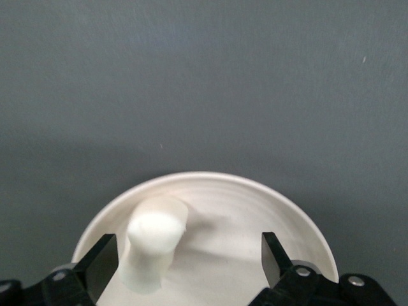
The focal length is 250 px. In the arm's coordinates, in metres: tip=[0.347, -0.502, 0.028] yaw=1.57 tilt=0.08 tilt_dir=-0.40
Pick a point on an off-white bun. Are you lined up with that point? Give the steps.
Off-white bun: at (153, 246)
Going straight down, the gripper lands at: (194, 228)
Offset right in the image ~ -0.024 m
Offset up in the image ~ 0.003 m
Image right, in the arm's axes = (cos(yaw), sin(yaw)) = (cos(1.57), sin(1.57)) = (0.001, 1.000)
Image up, in the arm's axes = (-sin(yaw), cos(yaw)) = (-1.000, 0.001)
Move = offset right * image right + offset up * image up = -0.024 * (0.001, 1.000) + 0.003 * (-1.000, 0.001) = (-0.003, -0.024) m
New position = tip + move = (0.347, -0.502) + (-0.003, -0.024) = (0.344, -0.526) m
Length of the move = sqrt((-0.003)**2 + (-0.024)**2) = 0.024 m
Lined up (within 0.02 m)? 0.024 >= 0.02, so no
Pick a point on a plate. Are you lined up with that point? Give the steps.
Plate: at (255, 217)
Going straight down, the gripper lands at: (194, 228)
Offset right in the image ~ 0.048 m
Offset up in the image ~ 0.009 m
Image right, in the arm's axes = (cos(yaw), sin(yaw)) = (cos(1.57), sin(1.57)) = (0.001, 1.000)
Image up, in the arm's axes = (-sin(yaw), cos(yaw)) = (-1.000, 0.001)
Move = offset right * image right + offset up * image up = 0.048 * (0.001, 1.000) + 0.009 * (-1.000, 0.001) = (-0.009, 0.048) m
New position = tip + move = (0.347, -0.502) + (-0.009, 0.048) = (0.338, -0.454) m
Length of the move = sqrt((-0.009)**2 + 0.048**2) = 0.049 m
Lined up (within 0.02 m)? 0.049 >= 0.02, so no
